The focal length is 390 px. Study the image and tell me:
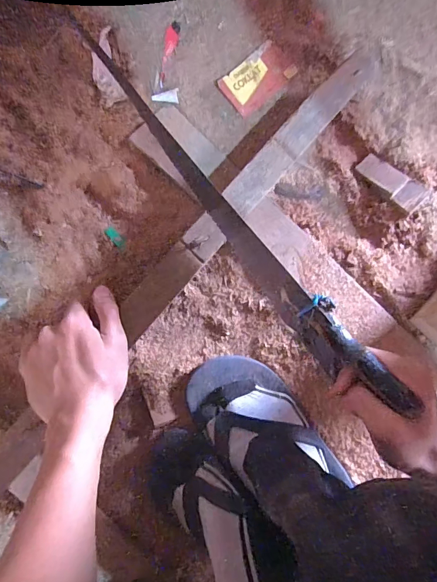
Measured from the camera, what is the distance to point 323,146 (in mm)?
498

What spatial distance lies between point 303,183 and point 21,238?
1.117 ft

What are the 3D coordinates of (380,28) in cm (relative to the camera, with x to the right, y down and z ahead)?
(19.6, -31.9, 48.6)

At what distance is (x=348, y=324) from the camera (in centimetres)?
47.3

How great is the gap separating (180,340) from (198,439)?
116 mm

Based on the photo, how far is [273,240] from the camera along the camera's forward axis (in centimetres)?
47.0

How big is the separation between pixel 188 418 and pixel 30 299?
226mm

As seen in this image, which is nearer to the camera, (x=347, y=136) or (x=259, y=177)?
(x=259, y=177)

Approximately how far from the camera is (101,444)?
325mm

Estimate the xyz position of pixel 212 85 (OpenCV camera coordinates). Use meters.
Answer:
(-0.007, -0.241, 0.464)

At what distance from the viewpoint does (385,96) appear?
1.633ft

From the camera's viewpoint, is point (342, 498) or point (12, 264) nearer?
point (342, 498)

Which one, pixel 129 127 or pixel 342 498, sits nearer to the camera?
pixel 342 498

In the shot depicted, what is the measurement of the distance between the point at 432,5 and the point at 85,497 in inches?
25.76

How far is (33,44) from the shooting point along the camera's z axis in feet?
1.408

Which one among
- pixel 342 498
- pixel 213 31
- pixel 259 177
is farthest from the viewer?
pixel 213 31

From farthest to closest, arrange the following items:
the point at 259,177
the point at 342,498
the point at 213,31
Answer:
the point at 213,31 > the point at 259,177 > the point at 342,498

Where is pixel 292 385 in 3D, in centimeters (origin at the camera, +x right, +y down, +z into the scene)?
(9.2, 11.8, 48.4)

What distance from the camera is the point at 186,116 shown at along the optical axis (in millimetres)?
465

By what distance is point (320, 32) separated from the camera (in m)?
0.485

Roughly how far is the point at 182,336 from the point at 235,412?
10.9 cm

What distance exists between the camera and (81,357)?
1.139 ft

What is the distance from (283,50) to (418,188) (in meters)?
0.234
